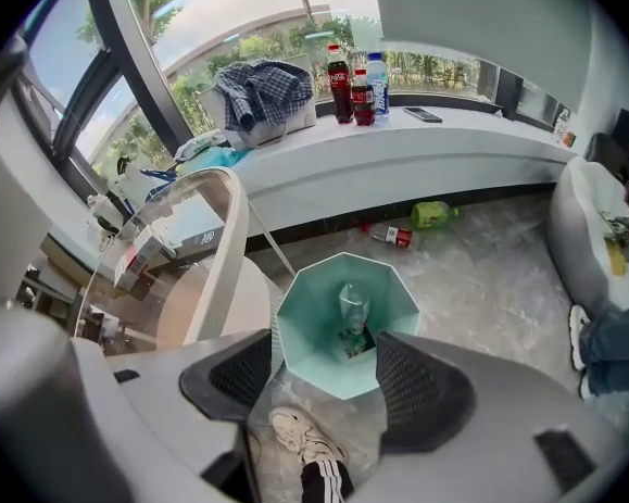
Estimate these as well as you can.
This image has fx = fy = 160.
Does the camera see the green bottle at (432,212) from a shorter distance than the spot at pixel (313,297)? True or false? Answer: false
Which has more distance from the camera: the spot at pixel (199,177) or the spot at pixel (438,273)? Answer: the spot at pixel (438,273)
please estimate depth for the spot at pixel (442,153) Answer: 40.0cm
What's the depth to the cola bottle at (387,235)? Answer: 59.0cm
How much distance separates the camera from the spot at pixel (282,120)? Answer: 39.2cm
